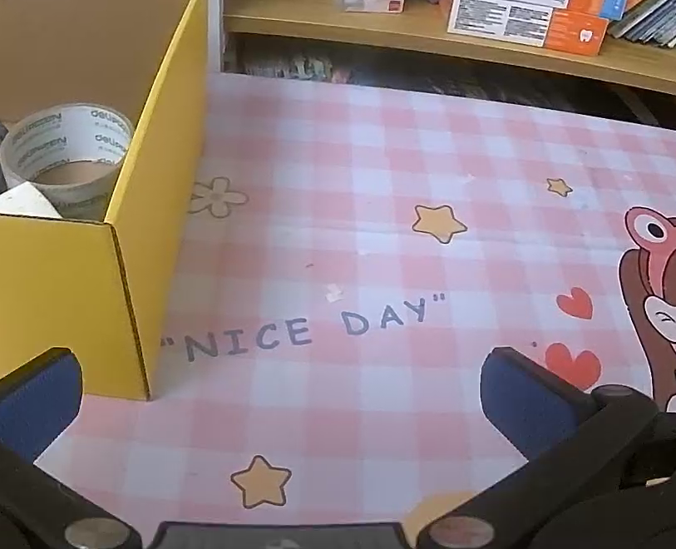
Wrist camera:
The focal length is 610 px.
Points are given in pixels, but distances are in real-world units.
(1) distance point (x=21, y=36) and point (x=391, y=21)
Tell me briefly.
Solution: roughly 30.0 cm
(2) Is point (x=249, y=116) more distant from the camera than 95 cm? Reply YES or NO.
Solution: NO
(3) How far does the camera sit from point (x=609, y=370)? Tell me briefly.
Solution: About 32.8 cm from the camera.
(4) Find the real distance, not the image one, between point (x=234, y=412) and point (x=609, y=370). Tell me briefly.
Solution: Estimated: 20.8 cm.
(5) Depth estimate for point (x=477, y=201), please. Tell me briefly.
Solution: Roughly 41.1 cm from the viewpoint.
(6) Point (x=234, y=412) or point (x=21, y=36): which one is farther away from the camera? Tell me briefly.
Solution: Point (x=21, y=36).
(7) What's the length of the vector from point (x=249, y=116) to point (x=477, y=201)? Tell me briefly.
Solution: roughly 17.8 cm
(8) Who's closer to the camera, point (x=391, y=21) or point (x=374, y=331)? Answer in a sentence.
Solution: Point (x=374, y=331) is nearer the lens.
